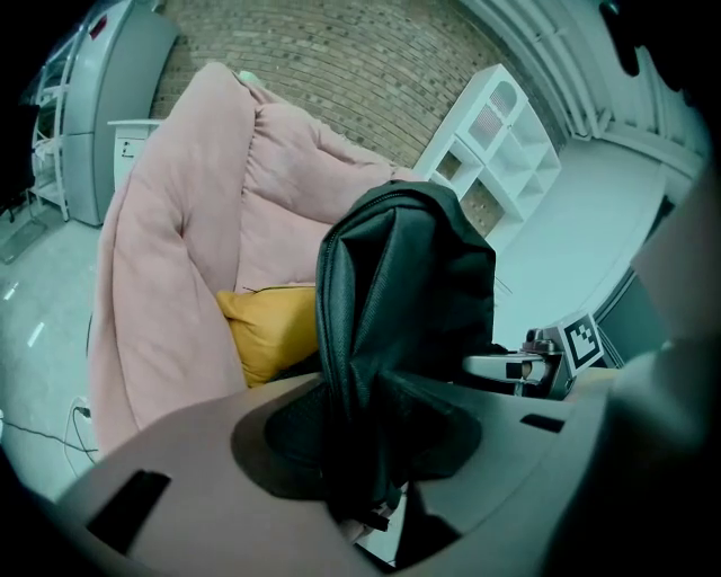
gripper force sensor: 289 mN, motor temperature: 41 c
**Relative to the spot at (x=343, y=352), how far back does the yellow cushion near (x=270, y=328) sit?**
The gap is 10.8 centimetres.

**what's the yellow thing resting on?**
it's on the pink padded seat, next to the black bag.

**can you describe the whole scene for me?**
a black zippered bag is right in front of the gripper, with a big soft pink seat and something yellow behind it. a white shelf unit stands near a brick-patterned wall, and there's a tall grey fridge-like cabinet off to the left. the view is rounded and dark at the edges, like a fisheye lens.

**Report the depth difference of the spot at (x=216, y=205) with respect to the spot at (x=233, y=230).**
Depth difference is -4.6 centimetres.

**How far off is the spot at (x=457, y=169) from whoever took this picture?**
Estimated at 98.2 centimetres.

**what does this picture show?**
a wide-angle gripper view of a black bag in front of a pink padded chair, in a room with a brick-patterned wall.

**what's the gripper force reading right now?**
289 mN

